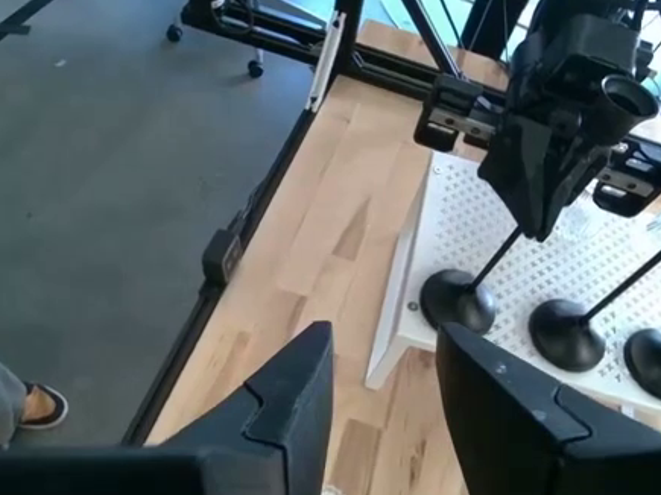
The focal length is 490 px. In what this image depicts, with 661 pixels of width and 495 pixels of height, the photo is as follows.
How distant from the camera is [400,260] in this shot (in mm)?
641

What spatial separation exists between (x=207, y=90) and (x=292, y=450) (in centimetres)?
214.0

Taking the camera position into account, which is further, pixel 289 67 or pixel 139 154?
pixel 289 67

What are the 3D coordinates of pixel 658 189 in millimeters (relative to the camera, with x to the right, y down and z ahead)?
(239, -43, 349)

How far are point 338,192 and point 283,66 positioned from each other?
1.666m

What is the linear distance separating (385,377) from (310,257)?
0.626ft

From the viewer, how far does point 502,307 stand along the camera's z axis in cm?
44.6

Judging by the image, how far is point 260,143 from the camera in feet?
6.256

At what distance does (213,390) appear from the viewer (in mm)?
522

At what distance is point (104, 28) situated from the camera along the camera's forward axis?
2.168 meters

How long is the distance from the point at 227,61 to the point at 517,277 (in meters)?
1.982

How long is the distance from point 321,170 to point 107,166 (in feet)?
4.270

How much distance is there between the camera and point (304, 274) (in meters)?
0.618

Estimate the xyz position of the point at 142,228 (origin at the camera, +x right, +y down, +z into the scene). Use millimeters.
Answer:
(-615, -61, 1630)

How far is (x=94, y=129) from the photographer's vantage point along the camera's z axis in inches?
72.47

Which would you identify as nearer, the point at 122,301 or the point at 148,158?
the point at 122,301

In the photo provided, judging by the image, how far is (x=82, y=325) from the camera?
142.7cm

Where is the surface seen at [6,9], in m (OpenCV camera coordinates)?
(-1.383, -1.016, 2.150)

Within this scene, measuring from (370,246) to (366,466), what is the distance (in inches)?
10.84

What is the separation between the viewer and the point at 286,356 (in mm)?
85

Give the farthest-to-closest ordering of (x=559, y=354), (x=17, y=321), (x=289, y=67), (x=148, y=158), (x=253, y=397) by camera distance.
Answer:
(x=289, y=67) > (x=148, y=158) > (x=17, y=321) > (x=559, y=354) > (x=253, y=397)

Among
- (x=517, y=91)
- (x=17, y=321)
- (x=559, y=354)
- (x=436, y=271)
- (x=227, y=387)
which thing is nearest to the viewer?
(x=517, y=91)

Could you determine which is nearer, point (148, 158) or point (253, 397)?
point (253, 397)
